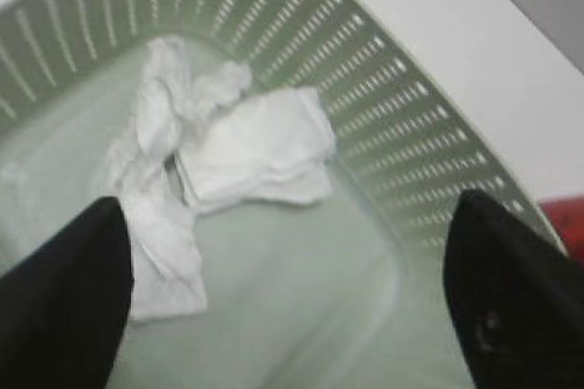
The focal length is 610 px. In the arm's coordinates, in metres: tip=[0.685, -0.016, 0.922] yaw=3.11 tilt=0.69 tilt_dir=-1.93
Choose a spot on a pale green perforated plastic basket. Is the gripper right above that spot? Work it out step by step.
Pale green perforated plastic basket: at (323, 339)
Spot straight below the gripper: (180, 252)
Gap right in the image: about 0.080 m
Gap up in the image: about -0.048 m
Image right, in the arm's axes = (cos(yaw), sin(yaw)) = (cos(3.11), sin(3.11)) = (-1.000, 0.032)
Image up, in the arm's axes = (-sin(yaw), cos(yaw)) = (-0.032, -1.000)
Move = gap right * image right + gap up * image up = 0.080 * (-1.000, 0.032) + (-0.048) * (-0.032, -1.000) = (-0.078, 0.051) m
New position = tip + move = (0.685, -0.016) + (-0.078, 0.051) = (0.607, 0.035) m
Length of the move = sqrt((-0.078)^2 + 0.051^2) = 0.093 m
Lined up (within 0.02 m)? 0.093 >= 0.02, so no
